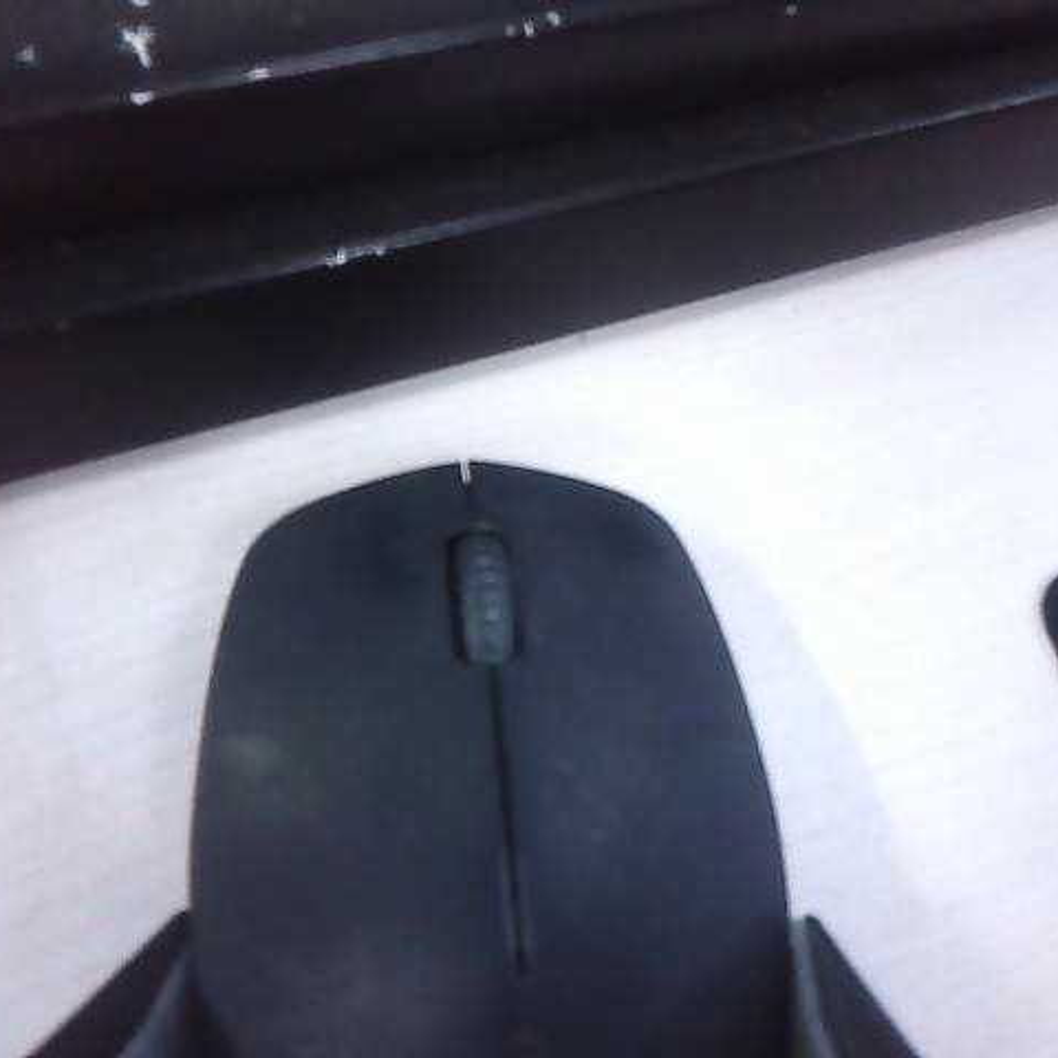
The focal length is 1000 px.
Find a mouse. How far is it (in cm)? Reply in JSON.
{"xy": [488, 832], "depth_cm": 9.2}
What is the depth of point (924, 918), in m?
0.129
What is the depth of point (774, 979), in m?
0.093
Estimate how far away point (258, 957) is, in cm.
8.8
